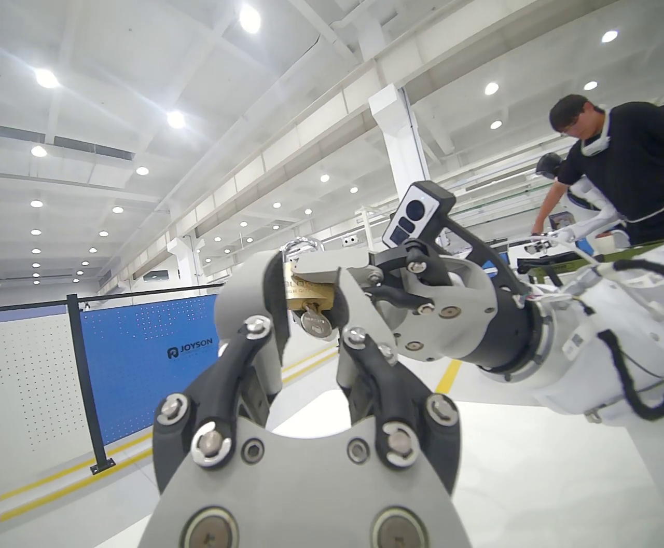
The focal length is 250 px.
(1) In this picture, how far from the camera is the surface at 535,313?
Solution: around 0.5 feet
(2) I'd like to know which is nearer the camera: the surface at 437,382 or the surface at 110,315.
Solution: the surface at 110,315
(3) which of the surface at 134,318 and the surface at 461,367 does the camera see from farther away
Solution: the surface at 461,367
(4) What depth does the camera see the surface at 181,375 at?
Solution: around 6.5 feet
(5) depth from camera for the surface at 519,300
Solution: around 0.5 feet
